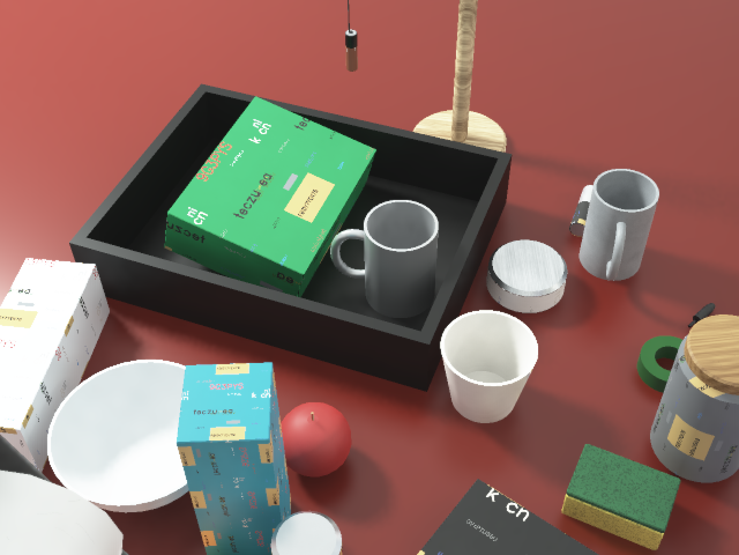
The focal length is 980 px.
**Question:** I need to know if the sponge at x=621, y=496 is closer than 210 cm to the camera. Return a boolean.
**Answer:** true

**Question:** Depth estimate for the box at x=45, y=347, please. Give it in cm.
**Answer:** 93.3

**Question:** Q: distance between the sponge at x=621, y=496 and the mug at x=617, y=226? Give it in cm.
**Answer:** 29.7

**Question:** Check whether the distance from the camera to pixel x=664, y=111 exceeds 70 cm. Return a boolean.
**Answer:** true

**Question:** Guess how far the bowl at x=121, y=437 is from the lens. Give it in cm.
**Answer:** 94.4

